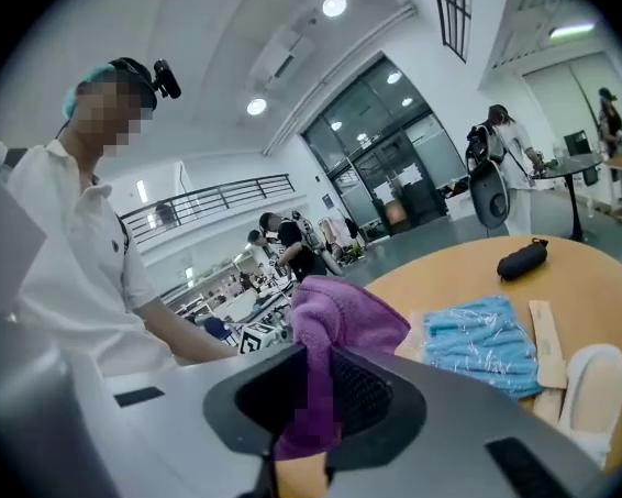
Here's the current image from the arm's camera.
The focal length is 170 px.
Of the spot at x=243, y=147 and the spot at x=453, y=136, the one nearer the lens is the spot at x=453, y=136.
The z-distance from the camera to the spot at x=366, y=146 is 13 feet.
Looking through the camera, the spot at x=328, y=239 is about 17 feet away.
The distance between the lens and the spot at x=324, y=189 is 17 feet.
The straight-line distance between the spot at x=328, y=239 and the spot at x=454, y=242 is 12 feet.
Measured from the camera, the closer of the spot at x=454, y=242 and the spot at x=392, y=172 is the spot at x=454, y=242.
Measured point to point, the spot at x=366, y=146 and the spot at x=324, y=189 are 6 feet apart.
